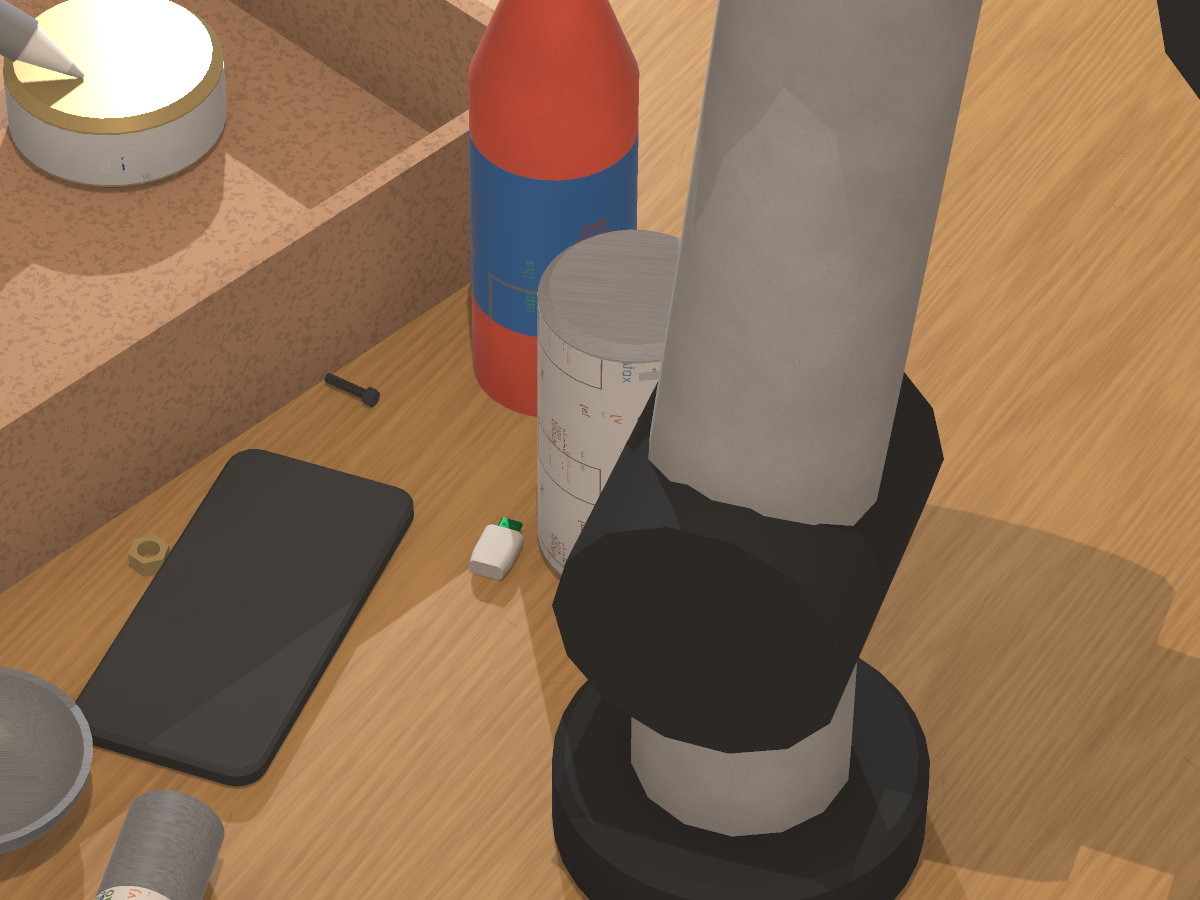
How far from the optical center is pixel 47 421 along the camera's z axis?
158.7 cm

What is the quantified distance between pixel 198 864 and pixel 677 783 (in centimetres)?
15.8

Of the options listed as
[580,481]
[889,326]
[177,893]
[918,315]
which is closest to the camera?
[889,326]

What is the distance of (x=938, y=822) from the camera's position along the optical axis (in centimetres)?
154.5

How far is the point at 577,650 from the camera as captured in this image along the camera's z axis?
4.705 ft

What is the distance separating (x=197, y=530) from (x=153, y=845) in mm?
171

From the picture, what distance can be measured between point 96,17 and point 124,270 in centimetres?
11.5

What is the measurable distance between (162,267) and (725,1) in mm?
503

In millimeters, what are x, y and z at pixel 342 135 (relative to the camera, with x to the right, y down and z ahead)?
(-101, -123, 1794)

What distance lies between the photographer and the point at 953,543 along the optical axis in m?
1.640

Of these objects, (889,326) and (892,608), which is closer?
(889,326)

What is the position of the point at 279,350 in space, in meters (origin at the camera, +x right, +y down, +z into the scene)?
(-0.116, -0.036, 1.668)

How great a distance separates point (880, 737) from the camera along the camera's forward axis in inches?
60.04

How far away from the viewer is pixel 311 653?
1587mm

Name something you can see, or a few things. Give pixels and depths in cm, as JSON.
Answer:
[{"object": "can", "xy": [122, 94], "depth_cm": 175.6}, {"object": "plug", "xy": [497, 549], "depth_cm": 162.5}]

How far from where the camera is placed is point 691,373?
4.482 feet

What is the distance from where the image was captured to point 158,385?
63.94 inches

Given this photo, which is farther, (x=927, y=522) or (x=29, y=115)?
(x=29, y=115)
